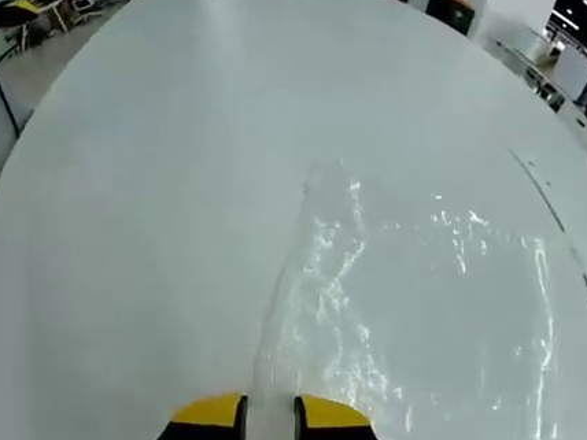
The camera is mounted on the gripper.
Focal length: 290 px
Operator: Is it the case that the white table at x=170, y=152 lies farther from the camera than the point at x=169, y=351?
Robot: Yes
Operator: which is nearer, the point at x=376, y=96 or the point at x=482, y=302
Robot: The point at x=482, y=302
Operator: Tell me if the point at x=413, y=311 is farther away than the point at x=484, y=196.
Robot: No
